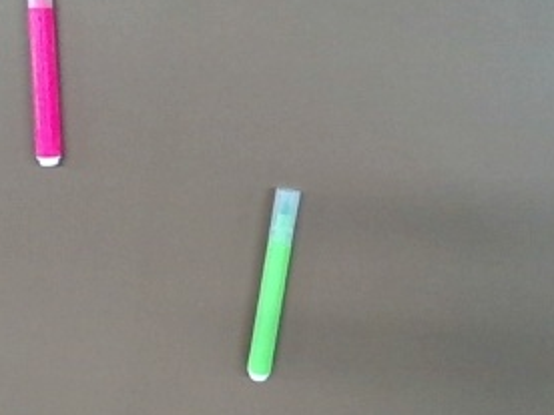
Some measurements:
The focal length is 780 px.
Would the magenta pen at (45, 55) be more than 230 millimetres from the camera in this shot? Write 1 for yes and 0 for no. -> 1
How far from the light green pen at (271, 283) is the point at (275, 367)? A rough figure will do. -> approx 64 millimetres
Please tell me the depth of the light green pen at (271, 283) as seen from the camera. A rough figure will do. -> 514 millimetres.
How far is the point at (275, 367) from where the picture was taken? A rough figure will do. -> 537 millimetres from the camera.
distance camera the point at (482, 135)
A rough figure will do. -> Roughly 515 millimetres from the viewpoint.
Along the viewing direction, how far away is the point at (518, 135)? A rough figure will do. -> Its depth is about 518 millimetres.
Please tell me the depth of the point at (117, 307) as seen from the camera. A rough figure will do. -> About 515 millimetres.
